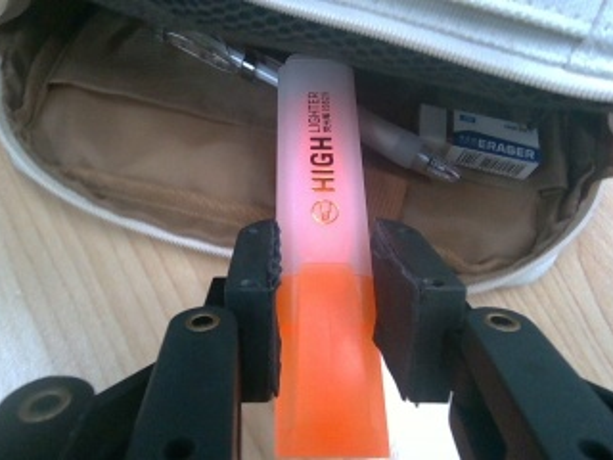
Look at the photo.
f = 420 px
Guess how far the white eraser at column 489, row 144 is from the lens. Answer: 149 mm
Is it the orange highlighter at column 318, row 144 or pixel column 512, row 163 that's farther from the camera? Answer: pixel column 512, row 163
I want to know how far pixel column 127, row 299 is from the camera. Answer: 136 mm
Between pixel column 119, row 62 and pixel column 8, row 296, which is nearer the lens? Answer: pixel column 8, row 296
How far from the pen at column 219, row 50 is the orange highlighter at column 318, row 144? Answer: 86 mm
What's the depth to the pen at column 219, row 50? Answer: 161 mm
